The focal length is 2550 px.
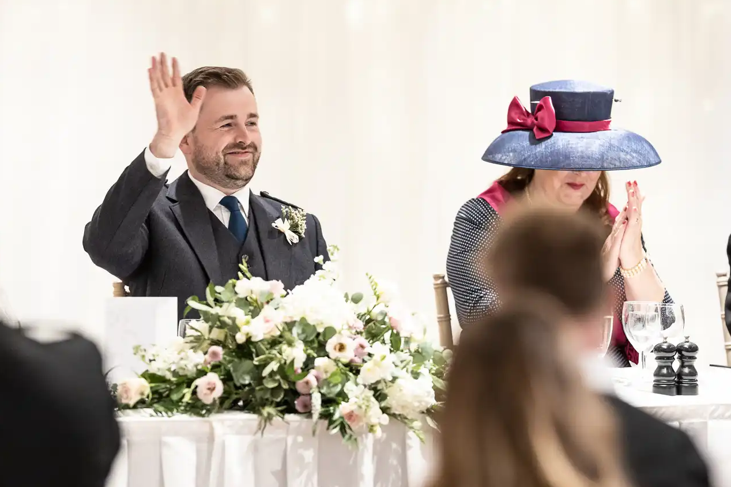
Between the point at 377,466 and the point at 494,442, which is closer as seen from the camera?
the point at 494,442

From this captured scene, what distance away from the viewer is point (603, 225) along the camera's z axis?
878cm

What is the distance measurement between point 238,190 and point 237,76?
0.40 meters

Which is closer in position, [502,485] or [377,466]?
[502,485]

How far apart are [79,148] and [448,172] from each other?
1.87 m

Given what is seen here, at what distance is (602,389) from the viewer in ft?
11.8

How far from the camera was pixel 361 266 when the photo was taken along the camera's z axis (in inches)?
491

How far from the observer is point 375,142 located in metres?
12.5

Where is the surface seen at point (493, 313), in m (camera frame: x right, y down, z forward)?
(0.15, 0.08, 3.04)

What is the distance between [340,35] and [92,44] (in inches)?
48.9

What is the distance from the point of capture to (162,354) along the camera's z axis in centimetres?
617

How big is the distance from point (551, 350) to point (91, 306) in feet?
30.1

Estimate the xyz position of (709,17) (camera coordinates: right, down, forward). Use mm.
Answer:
(1757, -1153, 13021)

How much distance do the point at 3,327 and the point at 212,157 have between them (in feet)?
14.5

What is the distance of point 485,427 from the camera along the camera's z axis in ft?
9.50

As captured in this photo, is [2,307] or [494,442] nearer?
[494,442]

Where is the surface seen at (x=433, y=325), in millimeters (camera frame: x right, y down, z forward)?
(354, 427, 13308)

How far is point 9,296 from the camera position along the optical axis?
11.8 metres

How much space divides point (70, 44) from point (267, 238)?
3.76 m

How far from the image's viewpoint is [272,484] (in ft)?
20.0

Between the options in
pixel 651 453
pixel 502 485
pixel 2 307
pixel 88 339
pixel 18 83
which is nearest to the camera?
pixel 502 485

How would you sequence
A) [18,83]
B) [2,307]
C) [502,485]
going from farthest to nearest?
[18,83], [2,307], [502,485]

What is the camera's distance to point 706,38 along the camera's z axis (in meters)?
13.0
